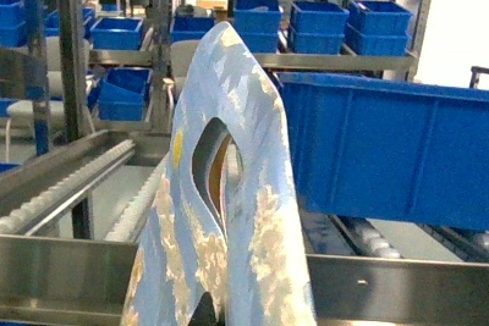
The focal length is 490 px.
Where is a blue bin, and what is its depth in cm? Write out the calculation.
Position in the image: (396, 150)
Endpoints: (412, 221), (426, 86)
Size in the image = sqrt((426 - 412)^2 + (221 - 86)^2) = 136 px
Actual size: about 17.1 cm
Depth = focal length * actual size / size in the image = 490 * 17.1 / 136 = 61.6 cm
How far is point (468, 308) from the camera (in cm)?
50.6
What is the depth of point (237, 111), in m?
0.10
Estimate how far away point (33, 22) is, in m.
1.18
